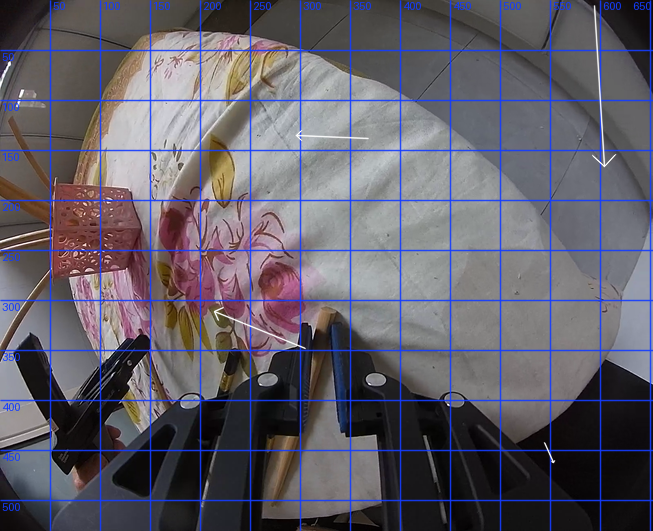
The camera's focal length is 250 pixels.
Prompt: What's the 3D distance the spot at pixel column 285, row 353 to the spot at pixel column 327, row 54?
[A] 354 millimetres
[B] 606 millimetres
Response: [B] 606 millimetres

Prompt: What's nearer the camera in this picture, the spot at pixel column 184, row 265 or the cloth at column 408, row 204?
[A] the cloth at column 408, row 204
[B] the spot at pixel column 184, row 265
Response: [A] the cloth at column 408, row 204

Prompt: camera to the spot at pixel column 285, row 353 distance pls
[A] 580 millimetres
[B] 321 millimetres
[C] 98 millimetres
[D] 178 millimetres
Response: [C] 98 millimetres

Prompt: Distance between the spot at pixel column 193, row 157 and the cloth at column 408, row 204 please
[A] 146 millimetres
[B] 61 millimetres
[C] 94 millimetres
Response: [A] 146 millimetres

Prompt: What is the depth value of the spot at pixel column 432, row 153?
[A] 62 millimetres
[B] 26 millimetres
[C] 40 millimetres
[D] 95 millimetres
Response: [D] 95 millimetres

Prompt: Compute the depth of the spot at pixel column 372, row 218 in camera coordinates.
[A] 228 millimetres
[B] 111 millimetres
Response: [B] 111 millimetres

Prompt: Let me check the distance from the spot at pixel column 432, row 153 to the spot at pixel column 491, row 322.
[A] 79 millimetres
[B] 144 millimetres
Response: [A] 79 millimetres

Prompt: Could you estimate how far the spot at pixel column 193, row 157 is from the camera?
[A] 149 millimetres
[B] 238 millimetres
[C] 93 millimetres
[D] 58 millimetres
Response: [A] 149 millimetres

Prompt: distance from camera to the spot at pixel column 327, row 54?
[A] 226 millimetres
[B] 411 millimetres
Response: [B] 411 millimetres

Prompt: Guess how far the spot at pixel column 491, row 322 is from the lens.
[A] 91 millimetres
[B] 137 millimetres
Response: [A] 91 millimetres

